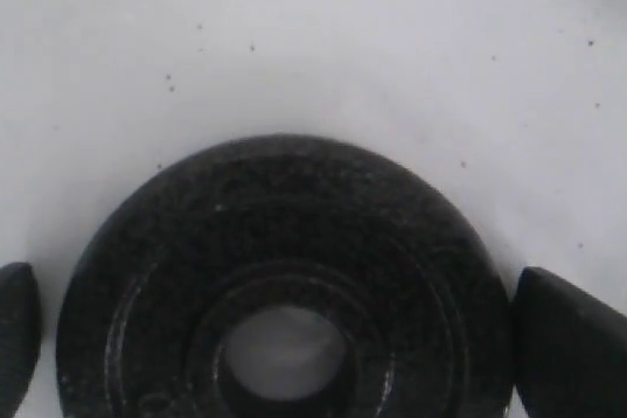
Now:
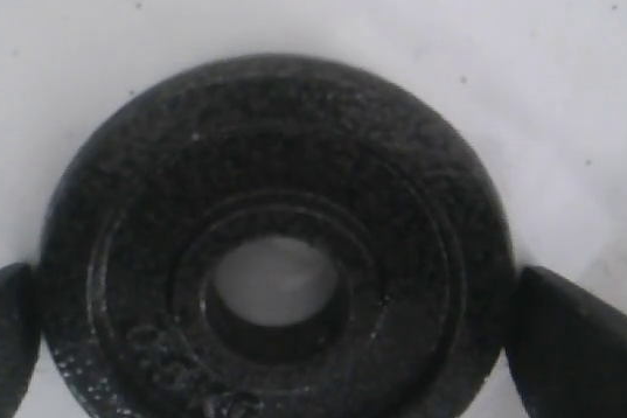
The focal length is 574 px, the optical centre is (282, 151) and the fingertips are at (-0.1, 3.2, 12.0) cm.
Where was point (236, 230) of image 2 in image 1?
[251, 298]
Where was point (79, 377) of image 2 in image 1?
out of view
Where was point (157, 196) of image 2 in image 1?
[178, 263]
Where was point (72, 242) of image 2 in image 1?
[96, 305]
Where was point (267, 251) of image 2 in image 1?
[279, 322]
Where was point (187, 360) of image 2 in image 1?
out of view
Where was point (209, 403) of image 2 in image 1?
out of view
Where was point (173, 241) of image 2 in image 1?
[191, 307]
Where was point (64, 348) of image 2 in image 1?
[78, 413]
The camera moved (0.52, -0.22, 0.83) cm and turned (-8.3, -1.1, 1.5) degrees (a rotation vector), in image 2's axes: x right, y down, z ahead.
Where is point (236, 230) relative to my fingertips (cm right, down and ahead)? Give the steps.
In image 1: (251, 298)
Lens distortion: small
Without the rotation = (251, 298) rotated by (8.3, 1.1, -1.5) degrees = (265, 213)
Disparity in x = 265 - 236 = 29 px
Pixels from centre = 265 - 282 = -17 px
Depth = (focal length · move right - pixels from centre · move ahead) / disparity = (574 · 0.52 - (-17) · 0.83) / 29 = (298.48 - (-14.11)) / 29 = 312.59 / 29 = 10.8 cm
Right of the camera = (x - centre x) · depth / focal length = (236 - 282) · 10.8 / 574 = -0.9 cm
Down from the camera = (y - centre y) · depth / focal length = (230 - 151) · 10.8 / 574 = 1.5 cm
Offset = (right, down, depth) - fingertips = (-0.9, 1.5, 10.8) - (-0.1, 3.2, 12.0) = (-0.8, -1.7, -1.2) cm
Between the fingers? no
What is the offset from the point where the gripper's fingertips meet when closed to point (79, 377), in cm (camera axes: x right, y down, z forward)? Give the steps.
In image 1: out of view, so can't triangulate
Depth ≈ 11.2 cm
Right of the camera = (x - centre x) · depth / focal length = (79 - 282) · 11.2 / 574 = -4.0 cm
Down from the camera = (y - centre y) · depth / focal length = (377 - 151) · 11.2 / 574 = 4.4 cm
Offset = (right, down, depth) - fingertips = (-4.0, 4.4, 11.2) - (-0.1, 3.2, 12.0) = (-3.9, 1.2, -0.8) cm
Between the fingers? maybe
